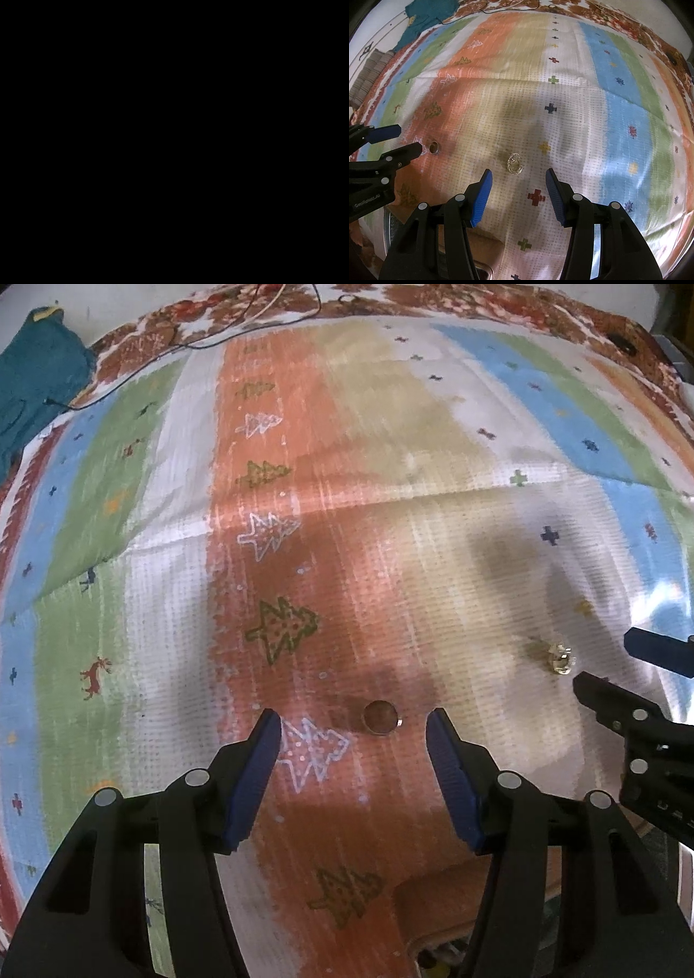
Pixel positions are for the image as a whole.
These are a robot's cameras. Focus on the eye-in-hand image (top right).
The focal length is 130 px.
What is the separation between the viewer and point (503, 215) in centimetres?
13.3

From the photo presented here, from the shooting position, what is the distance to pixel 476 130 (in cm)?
17.0

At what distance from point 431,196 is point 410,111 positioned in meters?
0.167

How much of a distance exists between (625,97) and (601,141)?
0.392 feet

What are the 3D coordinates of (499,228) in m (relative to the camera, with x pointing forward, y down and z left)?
(0.128, 0.101, 0.025)

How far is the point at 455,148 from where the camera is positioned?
0.162 metres

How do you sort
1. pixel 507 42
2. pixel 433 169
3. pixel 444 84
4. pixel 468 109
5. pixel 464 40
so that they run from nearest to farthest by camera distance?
pixel 433 169 < pixel 468 109 < pixel 444 84 < pixel 507 42 < pixel 464 40

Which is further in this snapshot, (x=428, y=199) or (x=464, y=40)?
(x=464, y=40)

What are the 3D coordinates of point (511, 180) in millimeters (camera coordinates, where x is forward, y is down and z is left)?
(146, 45, 11)

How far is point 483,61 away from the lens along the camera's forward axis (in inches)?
8.51

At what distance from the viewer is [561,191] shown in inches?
3.40

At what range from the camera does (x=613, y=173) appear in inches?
5.50

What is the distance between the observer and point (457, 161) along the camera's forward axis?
0.513 ft

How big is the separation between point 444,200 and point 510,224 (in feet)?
0.293

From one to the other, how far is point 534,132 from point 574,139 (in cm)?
5.0

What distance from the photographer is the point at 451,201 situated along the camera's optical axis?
6.9cm

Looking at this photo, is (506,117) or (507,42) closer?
(506,117)
